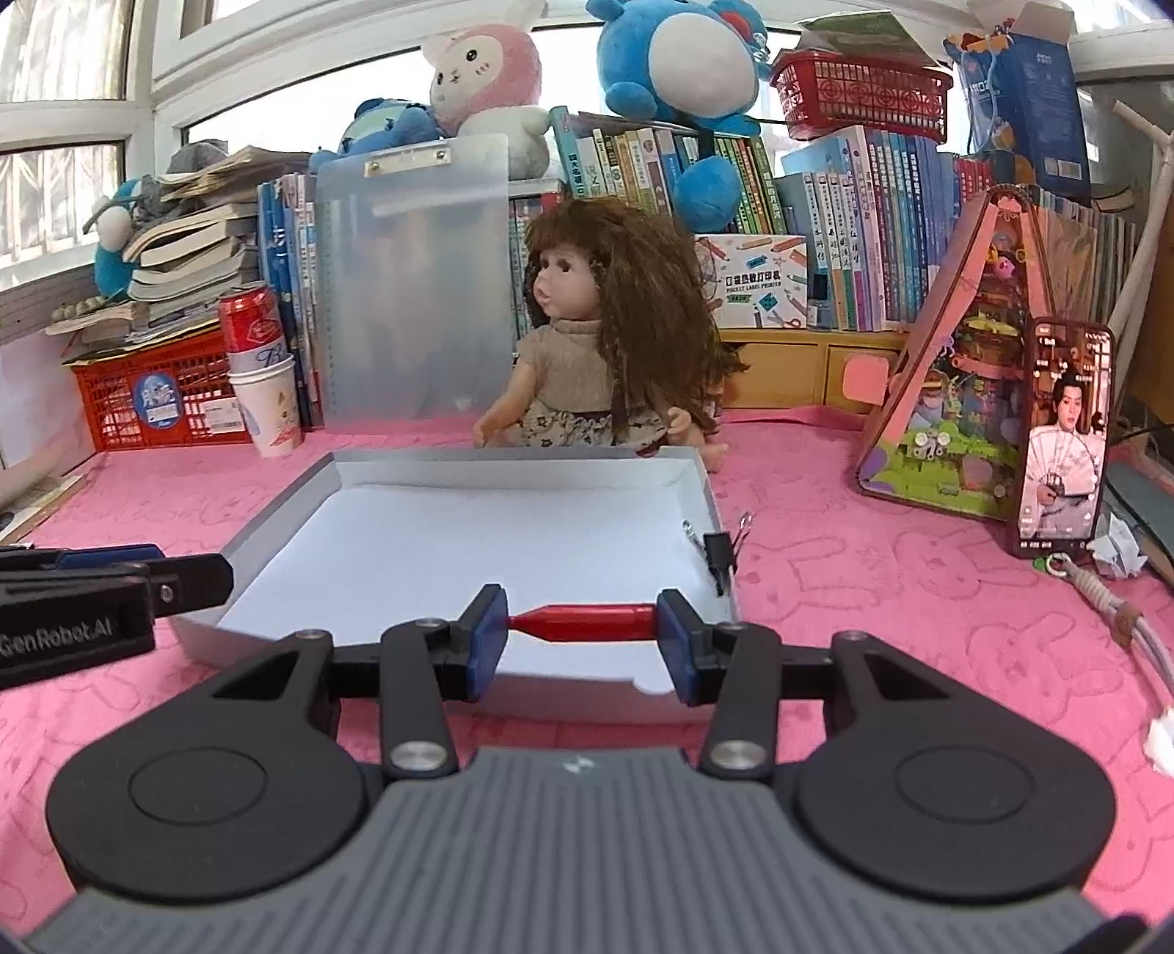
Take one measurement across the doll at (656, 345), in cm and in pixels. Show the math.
True size: about 19.6 cm
Edges: (533, 319), (741, 363)
Size in the image = sqrt((741 - 533)^2 + (363 - 319)^2) = 213 px
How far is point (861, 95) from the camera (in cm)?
44.2
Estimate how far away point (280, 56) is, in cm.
57.6
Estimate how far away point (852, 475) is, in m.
0.425
